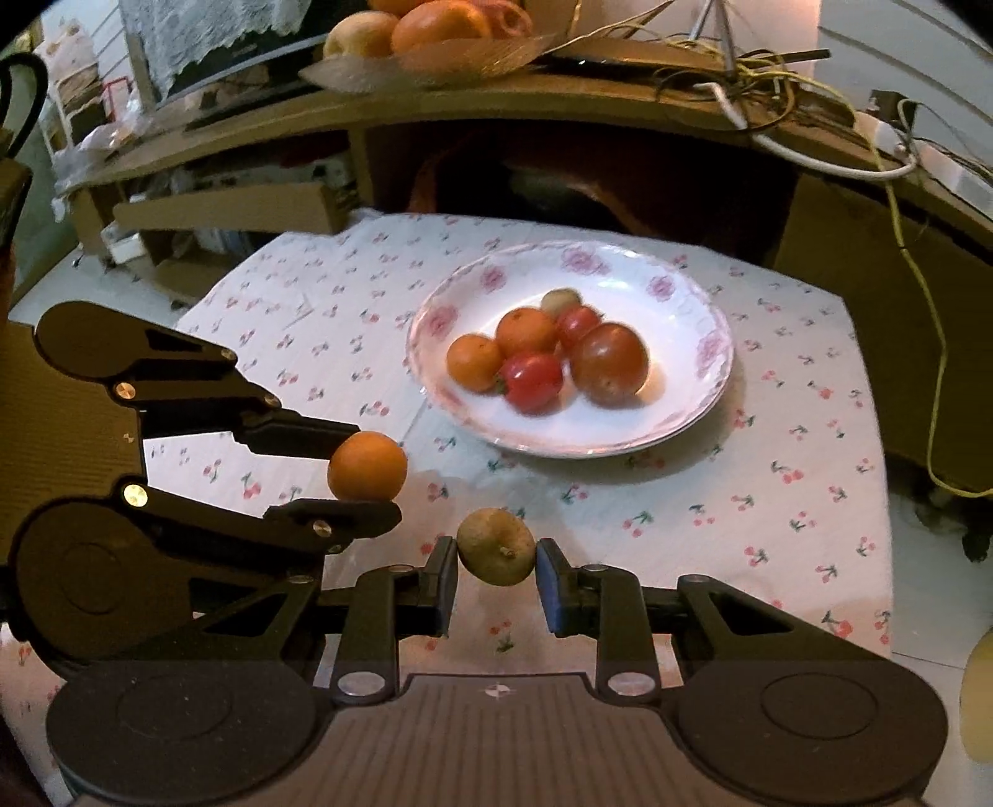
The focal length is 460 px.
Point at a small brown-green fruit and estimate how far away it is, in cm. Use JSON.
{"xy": [496, 547], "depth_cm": 13.7}
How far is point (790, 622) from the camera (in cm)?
6.4
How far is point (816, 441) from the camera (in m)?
0.220
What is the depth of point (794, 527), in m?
0.191
